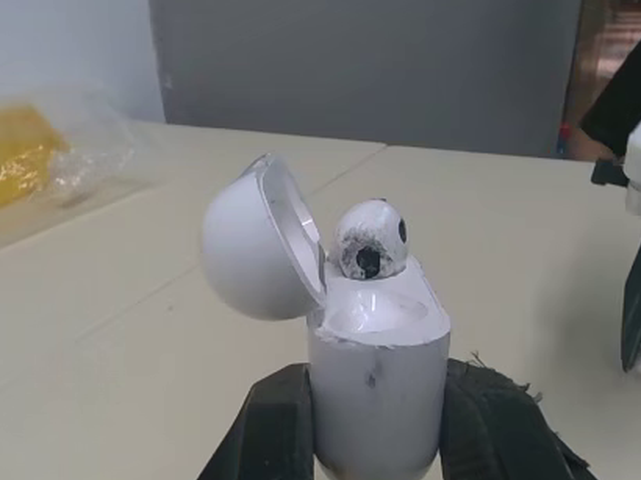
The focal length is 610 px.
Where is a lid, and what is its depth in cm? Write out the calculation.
Location: (264, 238)
Edge pixels: (229, 185), (293, 318)
Apparent size = √((293 - 229)² + (318 - 185)²) = 148 px
Actual size ≈ 2.0 cm
Depth = focal length · actual size / apparent size = 610 · 2.0 / 148 = 8.2 cm
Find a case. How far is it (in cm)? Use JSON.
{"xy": [372, 376], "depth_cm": 8.0}
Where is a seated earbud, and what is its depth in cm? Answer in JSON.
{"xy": [369, 241], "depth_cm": 8.4}
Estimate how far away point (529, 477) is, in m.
0.066
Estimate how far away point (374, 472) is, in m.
0.086
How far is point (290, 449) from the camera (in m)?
0.071
